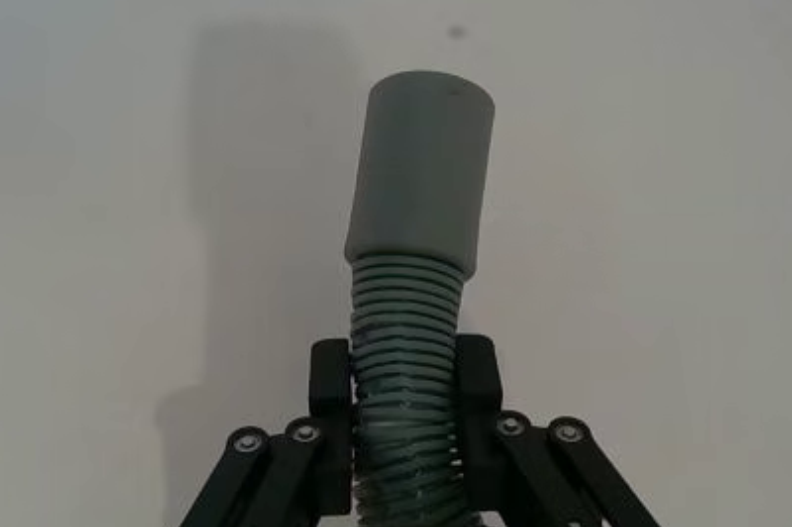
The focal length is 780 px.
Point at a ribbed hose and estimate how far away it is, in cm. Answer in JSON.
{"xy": [404, 296], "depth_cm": 15.8}
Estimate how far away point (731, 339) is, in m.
0.210
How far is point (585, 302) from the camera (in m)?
0.204
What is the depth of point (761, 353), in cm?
21.1
